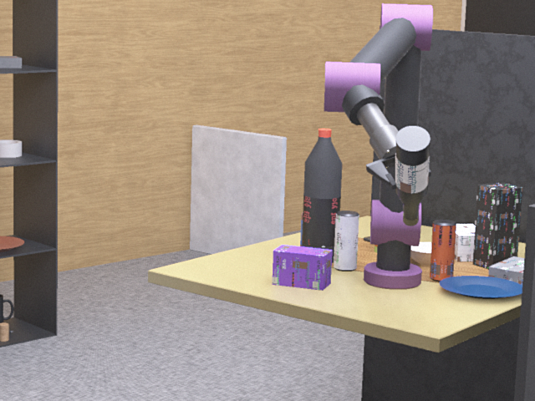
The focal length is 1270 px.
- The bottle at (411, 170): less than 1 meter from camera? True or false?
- false
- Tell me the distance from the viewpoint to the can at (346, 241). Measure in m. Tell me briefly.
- 2.89 meters from the camera.
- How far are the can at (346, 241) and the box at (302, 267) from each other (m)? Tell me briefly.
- About 0.19 meters.
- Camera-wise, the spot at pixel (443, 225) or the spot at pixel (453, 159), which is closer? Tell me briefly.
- I'd say the spot at pixel (443, 225).
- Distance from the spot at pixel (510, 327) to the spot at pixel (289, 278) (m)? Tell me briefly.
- Approximately 0.87 meters.
